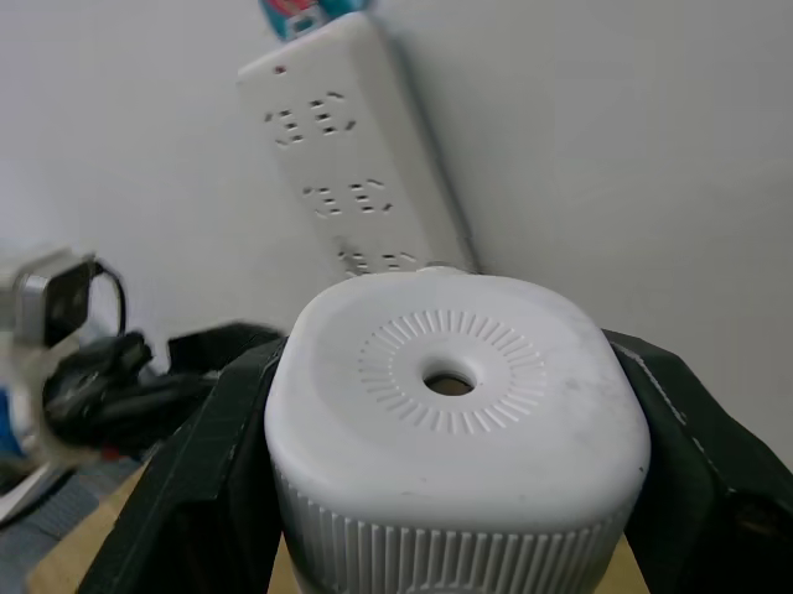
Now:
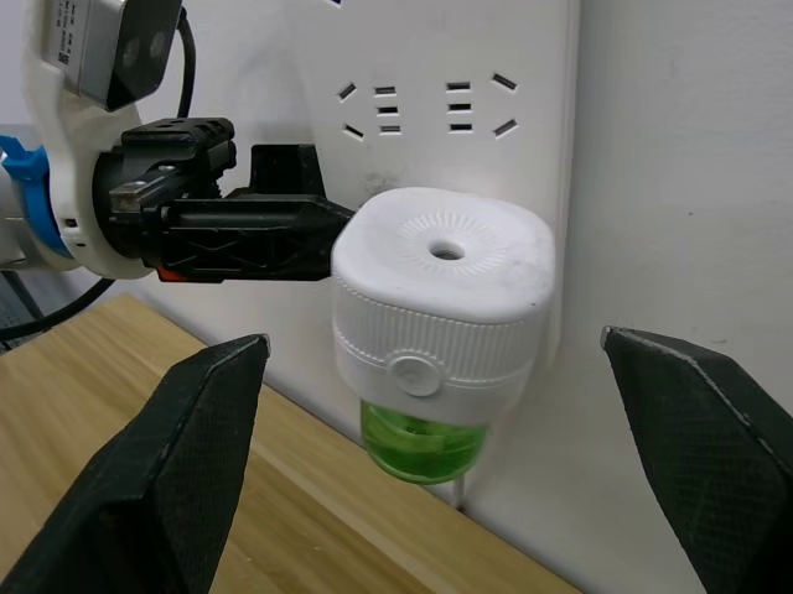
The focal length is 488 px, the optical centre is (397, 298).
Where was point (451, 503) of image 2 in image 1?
hidden
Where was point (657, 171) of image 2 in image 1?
[530, 179]
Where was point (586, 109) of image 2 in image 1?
[469, 152]
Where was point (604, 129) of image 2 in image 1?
[485, 162]
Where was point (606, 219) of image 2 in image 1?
[516, 222]
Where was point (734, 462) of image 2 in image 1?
on the gripper
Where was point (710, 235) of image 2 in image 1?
[585, 211]
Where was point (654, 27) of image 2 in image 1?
[484, 90]
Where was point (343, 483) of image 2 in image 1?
hidden
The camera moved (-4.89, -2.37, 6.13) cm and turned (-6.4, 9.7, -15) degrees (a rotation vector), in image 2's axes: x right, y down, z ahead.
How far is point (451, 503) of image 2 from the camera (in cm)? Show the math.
Same point in image 1: hidden, so can't triangulate
Estimated depth ≈ 33.6 cm
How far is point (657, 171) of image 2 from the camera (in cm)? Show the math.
Same point in image 1: (530, 179)
Lens distortion: small
Corrected for the turn = (530, 179) rotated by (6.4, -9.7, 15) degrees = (481, 154)
Disparity in x = 481 − 657 = -176 px
Pixels from centre = 481 − 397 = 84 px
Depth = (focal length × move right − pixels from centre × move ahead) ÷ disparity = (488 × (-4.89) − 84 × 6.13) ÷ (-176) = (-2386.32 − 514.92) ÷ (-176) = -2901.24 ÷ (-176) = 16.5 cm
